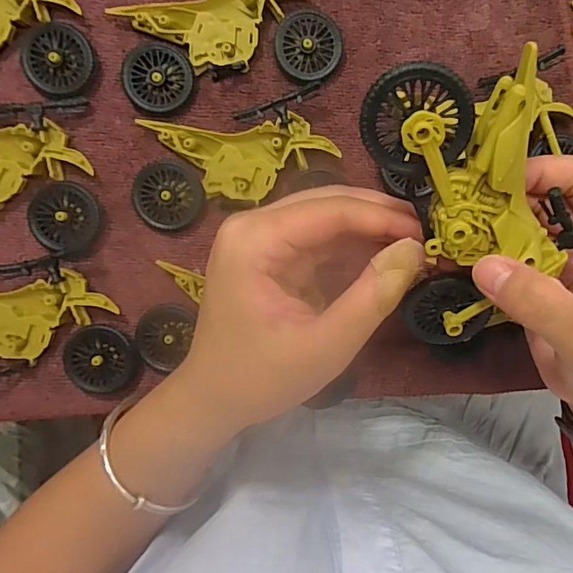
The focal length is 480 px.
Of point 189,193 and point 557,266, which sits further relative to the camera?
point 189,193

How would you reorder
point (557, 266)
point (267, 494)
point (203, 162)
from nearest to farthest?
point (557, 266) → point (267, 494) → point (203, 162)

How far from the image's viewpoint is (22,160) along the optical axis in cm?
27.8

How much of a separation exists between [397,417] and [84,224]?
0.22 meters

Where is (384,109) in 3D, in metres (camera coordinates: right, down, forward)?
(0.034, -0.060, 0.154)

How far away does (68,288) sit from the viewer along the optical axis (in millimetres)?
279

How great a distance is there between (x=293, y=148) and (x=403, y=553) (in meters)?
0.20

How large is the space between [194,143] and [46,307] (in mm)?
118

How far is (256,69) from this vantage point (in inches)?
10.58

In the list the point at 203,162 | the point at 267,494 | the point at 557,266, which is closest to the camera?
the point at 557,266

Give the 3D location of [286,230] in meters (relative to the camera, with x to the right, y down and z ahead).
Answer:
(0.001, -0.021, 0.175)

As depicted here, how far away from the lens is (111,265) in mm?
287

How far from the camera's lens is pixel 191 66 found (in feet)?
0.87

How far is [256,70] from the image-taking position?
0.27 m

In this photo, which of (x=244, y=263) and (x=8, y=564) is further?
(x=8, y=564)

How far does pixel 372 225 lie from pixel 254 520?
0.463 feet

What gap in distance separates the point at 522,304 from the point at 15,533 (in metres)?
0.26

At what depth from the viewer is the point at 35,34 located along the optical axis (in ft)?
0.89

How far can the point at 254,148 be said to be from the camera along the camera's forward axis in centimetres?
26.8

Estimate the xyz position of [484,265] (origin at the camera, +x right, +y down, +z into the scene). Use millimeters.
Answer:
(73, -8, 166)

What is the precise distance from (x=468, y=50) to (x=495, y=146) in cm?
14.8

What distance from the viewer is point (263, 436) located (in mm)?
308

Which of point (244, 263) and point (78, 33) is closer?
point (244, 263)
